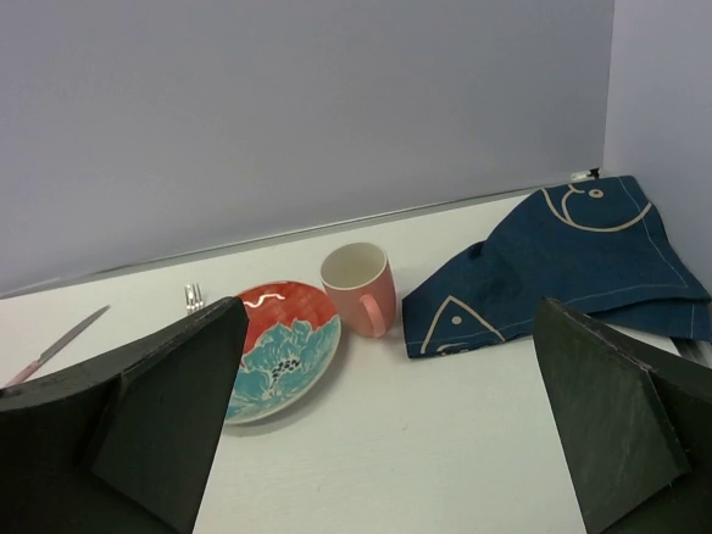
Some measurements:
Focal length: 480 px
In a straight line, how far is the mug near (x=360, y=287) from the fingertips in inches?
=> 14.8
